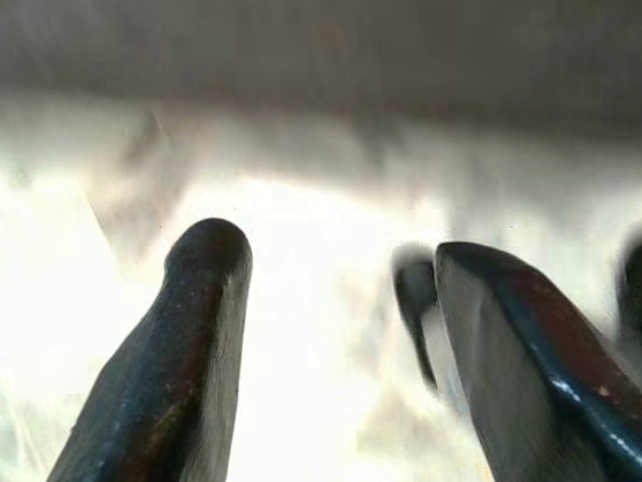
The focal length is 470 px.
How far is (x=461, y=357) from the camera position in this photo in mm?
89

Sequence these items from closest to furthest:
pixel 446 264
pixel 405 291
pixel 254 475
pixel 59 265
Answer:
pixel 446 264, pixel 405 291, pixel 254 475, pixel 59 265

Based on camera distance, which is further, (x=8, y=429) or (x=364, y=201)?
(x=8, y=429)

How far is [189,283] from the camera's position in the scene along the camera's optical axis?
7.0 centimetres

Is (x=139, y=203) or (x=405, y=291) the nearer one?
(x=405, y=291)

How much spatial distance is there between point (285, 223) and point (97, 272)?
0.31m

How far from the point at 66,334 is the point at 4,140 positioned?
0.36m

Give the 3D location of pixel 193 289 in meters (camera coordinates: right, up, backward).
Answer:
(-0.019, -0.007, -0.069)

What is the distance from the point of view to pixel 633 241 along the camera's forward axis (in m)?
0.58

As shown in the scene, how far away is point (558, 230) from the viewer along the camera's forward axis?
0.59 metres

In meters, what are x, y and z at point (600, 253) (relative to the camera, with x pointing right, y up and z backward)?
(0.347, -0.016, -0.587)

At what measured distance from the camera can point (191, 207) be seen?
68.2cm

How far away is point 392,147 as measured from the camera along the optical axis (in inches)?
24.68

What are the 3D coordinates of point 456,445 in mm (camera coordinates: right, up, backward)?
(171, -259, -601)

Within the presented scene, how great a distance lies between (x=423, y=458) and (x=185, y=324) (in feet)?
2.05

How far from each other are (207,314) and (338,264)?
1.869ft

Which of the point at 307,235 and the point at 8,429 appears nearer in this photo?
the point at 307,235

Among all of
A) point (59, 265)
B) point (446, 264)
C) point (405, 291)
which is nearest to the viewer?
point (446, 264)

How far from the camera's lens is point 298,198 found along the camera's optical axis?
647 millimetres

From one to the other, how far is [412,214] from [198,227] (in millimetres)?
547

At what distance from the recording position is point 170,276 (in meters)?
0.07

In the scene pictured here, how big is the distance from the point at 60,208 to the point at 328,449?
55.3 centimetres

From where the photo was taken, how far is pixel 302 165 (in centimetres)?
64.9
